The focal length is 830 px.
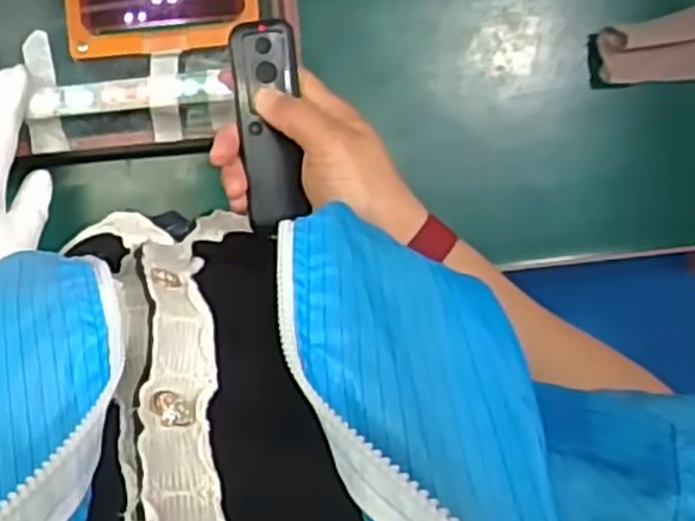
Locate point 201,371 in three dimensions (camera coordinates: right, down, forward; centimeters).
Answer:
(-5.0, 3.8, 27.7)

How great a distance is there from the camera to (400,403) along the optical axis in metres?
0.27

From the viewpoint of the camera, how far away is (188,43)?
52.9 centimetres

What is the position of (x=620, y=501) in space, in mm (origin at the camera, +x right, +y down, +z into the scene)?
(71, 66, 250)

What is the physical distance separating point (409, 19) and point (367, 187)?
26.4 cm

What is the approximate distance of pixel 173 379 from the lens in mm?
271

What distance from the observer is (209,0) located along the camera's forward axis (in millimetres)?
517

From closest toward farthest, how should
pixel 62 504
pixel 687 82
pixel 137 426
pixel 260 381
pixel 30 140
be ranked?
pixel 62 504
pixel 137 426
pixel 260 381
pixel 30 140
pixel 687 82

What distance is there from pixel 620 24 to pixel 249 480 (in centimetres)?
52.4

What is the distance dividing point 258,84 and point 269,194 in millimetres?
61

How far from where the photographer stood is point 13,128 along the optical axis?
1.543 feet

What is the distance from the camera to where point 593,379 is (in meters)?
0.44

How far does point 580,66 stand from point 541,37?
3.6cm

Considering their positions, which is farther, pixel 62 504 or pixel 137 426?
pixel 137 426

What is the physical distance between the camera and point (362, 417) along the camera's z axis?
263mm

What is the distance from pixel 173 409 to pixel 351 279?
8.3 centimetres

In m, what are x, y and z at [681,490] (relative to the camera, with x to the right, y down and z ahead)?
(0.086, 0.062, 0.250)

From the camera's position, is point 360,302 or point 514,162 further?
point 514,162

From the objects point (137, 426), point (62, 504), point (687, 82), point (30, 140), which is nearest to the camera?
point (62, 504)

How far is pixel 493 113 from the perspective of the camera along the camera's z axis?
0.68 meters

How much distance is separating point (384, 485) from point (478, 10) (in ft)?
1.65

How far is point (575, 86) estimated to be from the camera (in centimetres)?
68.0

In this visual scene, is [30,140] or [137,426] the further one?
[30,140]
